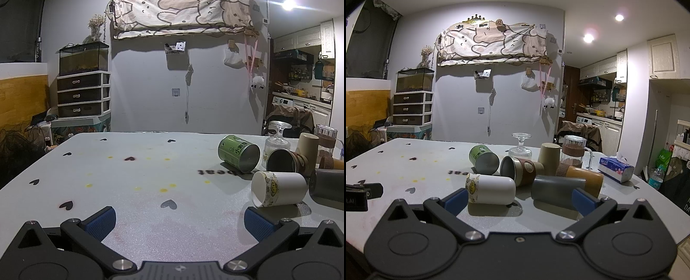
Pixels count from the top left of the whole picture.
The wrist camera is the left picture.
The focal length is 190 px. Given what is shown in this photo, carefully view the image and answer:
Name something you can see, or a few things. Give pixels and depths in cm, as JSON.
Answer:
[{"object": "white cup", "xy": [278, 189], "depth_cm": 27.6}]

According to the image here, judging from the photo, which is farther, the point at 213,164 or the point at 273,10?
the point at 273,10

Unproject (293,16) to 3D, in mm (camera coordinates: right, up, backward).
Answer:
(1446, 1591, -1690)

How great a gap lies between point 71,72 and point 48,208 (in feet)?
3.56

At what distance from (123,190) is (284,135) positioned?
4.333 feet

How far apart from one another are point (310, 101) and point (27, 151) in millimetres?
2847

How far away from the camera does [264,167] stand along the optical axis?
46.0cm

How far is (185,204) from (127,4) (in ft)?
4.45

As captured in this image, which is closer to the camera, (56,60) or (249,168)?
(249,168)

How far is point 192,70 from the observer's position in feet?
4.11

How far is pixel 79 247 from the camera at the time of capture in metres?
0.07

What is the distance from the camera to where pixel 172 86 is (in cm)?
128.9

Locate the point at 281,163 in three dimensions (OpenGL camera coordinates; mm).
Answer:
(245, -48, -384)

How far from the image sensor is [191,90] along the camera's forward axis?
129.0 centimetres

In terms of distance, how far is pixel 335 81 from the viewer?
1.49 m

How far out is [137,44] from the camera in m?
1.20

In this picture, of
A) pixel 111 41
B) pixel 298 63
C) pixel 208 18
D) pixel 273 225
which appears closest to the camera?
pixel 273 225

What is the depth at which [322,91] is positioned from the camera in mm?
1800
